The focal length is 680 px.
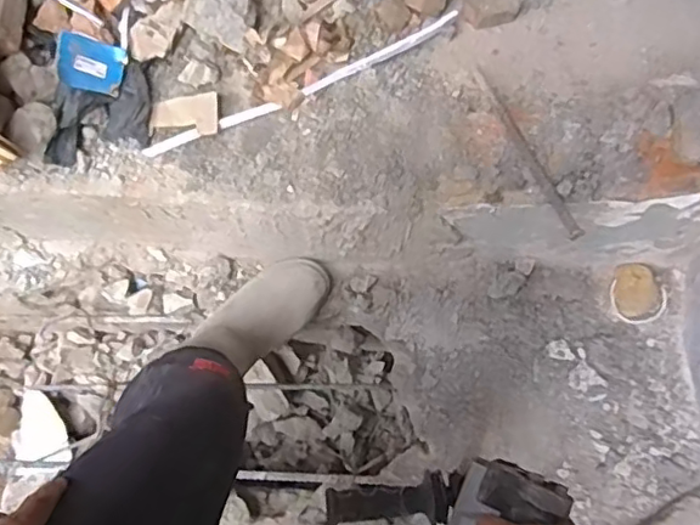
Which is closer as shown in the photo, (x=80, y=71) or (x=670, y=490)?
(x=80, y=71)

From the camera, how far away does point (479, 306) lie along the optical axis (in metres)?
1.16

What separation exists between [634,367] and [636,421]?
8.7cm

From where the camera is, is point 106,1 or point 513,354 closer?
point 106,1

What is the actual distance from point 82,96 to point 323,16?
1.198 feet

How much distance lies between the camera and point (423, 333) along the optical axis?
115.6 centimetres

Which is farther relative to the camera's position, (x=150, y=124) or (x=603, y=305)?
(x=603, y=305)

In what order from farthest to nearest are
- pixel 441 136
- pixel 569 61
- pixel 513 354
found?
pixel 513 354 → pixel 569 61 → pixel 441 136

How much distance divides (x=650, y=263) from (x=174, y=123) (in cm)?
77.8

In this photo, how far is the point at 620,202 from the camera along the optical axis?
903mm

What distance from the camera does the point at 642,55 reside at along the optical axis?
40.75 inches

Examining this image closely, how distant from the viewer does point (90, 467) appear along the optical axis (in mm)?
600

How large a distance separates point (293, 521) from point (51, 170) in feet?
2.19

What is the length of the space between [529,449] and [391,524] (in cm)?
26.0

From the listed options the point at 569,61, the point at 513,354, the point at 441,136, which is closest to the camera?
the point at 441,136

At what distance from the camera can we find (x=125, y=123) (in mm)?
963

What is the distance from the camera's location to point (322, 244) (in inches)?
42.65

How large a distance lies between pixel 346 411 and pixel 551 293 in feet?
1.64

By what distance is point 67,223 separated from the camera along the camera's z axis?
114.7 cm

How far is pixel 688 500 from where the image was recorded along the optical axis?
41.12 inches

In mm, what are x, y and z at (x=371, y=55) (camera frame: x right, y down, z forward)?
(31, -303, 1000)

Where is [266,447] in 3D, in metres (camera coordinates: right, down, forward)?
(-0.170, 0.379, 1.397)

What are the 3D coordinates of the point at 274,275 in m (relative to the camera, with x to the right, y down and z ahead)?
(-0.124, 0.021, 1.114)
